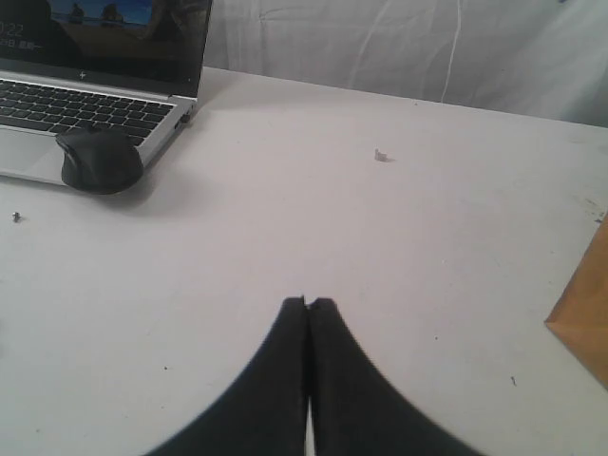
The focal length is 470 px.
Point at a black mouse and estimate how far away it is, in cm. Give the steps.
Position in the image: (102, 161)
Edge pixels: (96, 129), (105, 193)
Size in pixels = √((105 − 96)² + (193 − 129)²) = 65 px
True size ≈ 5.9 cm
Depth = focal length × true size / size in pixels = 470 × 5.9 / 65 = 42.7 cm
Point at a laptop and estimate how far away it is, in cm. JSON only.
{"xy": [100, 64], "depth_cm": 57.7}
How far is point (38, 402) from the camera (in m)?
0.272
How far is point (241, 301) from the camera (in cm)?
34.7
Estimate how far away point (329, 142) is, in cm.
55.1
